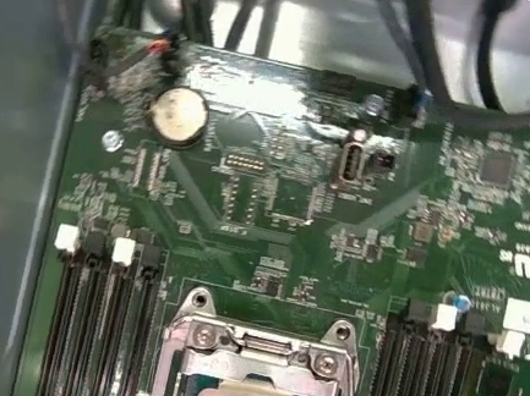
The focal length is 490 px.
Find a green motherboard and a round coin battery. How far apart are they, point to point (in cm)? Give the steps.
Green motherboard: pixel (318, 208), depth: about 18.6 cm
Round coin battery: pixel (179, 116), depth: about 18.0 cm
Gap in the image plane: about 6.3 cm
Depth gap = 18.6 - 18.0 = 0.6 cm
Straight-line distance = sqrt(gap in the image plane^2 + depth gap^2) = sqrt(6.3^2 + 0.6^2) = 6.3 cm
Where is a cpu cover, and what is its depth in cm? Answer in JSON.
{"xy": [255, 344], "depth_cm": 18.1}
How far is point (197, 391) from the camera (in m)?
0.181
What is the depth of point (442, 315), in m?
0.167
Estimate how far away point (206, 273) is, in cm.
18.6
